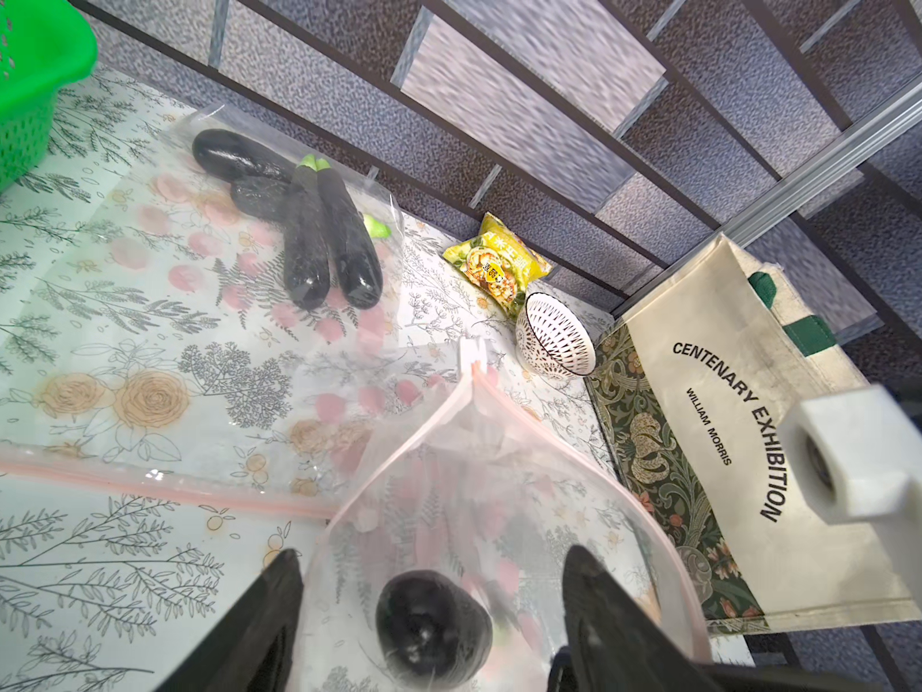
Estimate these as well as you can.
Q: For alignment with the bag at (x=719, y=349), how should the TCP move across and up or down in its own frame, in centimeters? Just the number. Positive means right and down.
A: (30.7, 10.2)
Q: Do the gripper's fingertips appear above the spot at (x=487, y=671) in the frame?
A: Yes
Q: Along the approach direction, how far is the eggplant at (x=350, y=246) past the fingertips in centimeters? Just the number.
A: 31.3
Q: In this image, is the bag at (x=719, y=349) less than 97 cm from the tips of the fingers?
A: Yes
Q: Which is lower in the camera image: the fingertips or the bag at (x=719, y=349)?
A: The fingertips
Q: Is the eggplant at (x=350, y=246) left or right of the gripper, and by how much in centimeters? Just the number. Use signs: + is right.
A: -7.4
